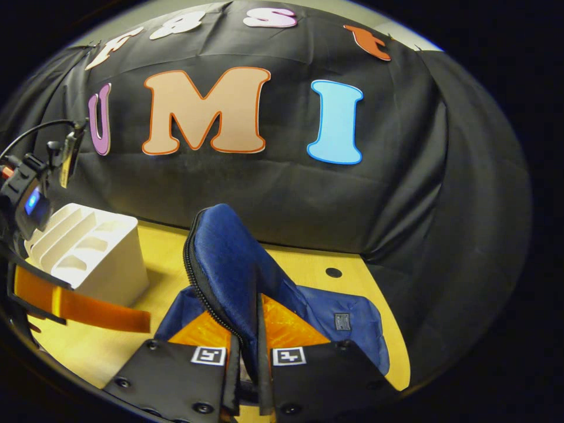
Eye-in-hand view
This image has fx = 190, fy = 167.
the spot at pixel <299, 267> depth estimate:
562 mm
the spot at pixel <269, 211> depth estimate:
604 mm
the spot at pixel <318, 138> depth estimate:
511 mm
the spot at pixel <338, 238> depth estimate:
645 mm
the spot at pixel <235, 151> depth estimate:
515 mm
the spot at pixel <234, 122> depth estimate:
472 mm
